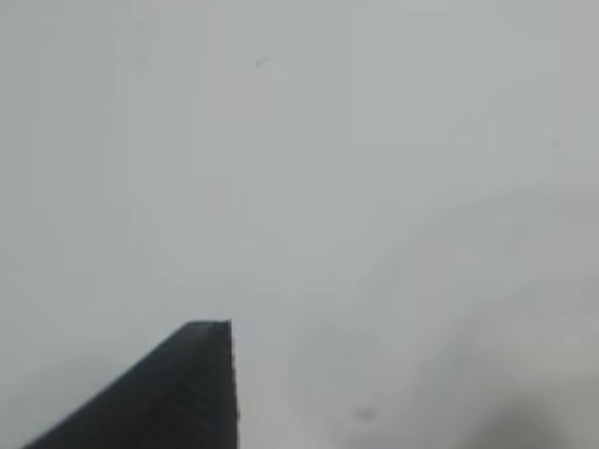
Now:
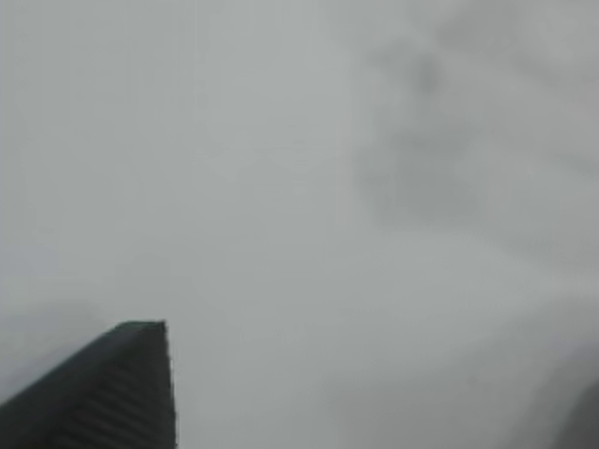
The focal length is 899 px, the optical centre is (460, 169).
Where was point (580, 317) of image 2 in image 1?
out of view
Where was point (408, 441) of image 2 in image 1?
out of view
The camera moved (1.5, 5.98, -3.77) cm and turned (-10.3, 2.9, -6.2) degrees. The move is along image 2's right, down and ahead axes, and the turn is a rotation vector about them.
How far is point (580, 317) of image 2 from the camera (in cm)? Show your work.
Same point in image 1: out of view, so can't triangulate
Depth by eye ≈ 16.1 cm
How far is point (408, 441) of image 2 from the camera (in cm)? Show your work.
Same point in image 1: out of view, so can't triangulate
Depth by eye ≈ 15.2 cm
